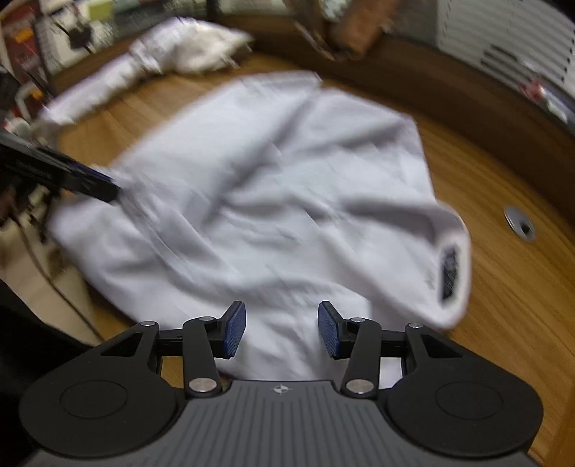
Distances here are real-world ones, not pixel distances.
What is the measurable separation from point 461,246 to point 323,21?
53.5 cm

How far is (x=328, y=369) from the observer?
0.17 m

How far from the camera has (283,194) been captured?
0.28 m

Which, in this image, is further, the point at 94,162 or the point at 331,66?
the point at 331,66

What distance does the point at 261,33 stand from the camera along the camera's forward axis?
60.8cm

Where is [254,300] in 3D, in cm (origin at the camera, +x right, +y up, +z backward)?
(-1.9, -4.3, -21.4)

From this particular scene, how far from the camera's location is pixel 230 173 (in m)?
0.28

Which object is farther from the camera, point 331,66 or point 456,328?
point 331,66

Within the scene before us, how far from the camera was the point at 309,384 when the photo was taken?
0.06 m

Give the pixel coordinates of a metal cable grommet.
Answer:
(519, 223)

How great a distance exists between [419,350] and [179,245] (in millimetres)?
220

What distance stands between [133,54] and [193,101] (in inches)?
13.61

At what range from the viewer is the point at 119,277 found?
0.700ft

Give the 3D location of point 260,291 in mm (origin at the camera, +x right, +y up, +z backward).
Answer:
(-14, -37, -218)

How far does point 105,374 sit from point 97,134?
0.57m

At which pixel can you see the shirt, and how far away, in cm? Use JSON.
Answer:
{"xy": [259, 187], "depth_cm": 28.8}

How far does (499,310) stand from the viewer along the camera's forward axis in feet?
0.65

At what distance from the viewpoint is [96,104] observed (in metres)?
0.51
